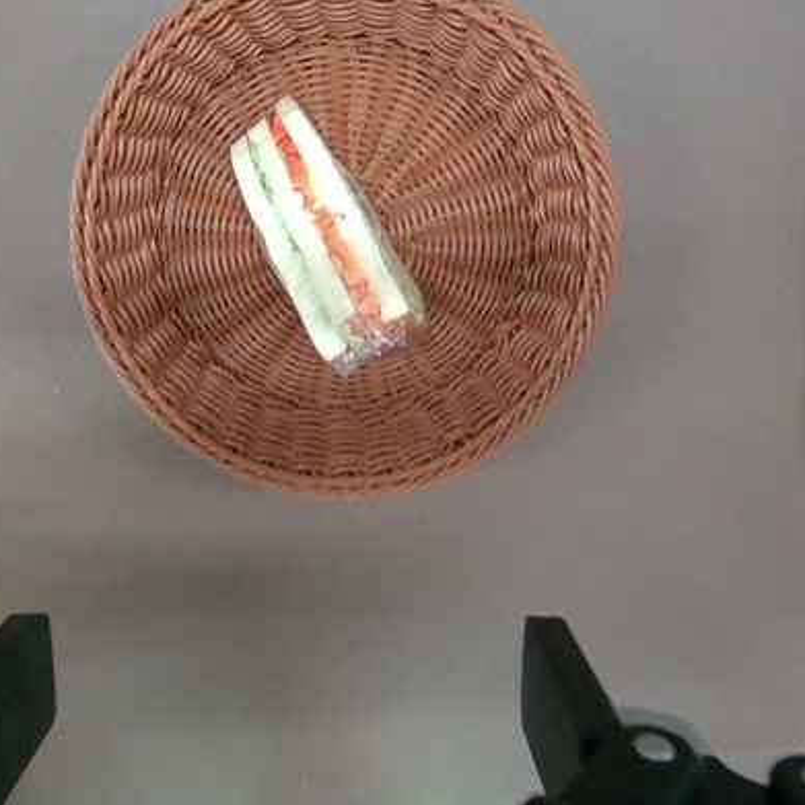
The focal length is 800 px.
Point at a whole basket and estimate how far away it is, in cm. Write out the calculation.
Pixel: (441, 97)
Endpoints: (73, 221), (616, 221)
Size in the image = 616 - 73 = 543 px
Physical size ≈ 28.7 cm
Distance = focal length × physical size / size in the image = 800 × 28.7 / 543 = 42.3 cm
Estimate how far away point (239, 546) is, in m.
0.545
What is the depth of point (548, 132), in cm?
42.0
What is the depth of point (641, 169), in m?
0.466
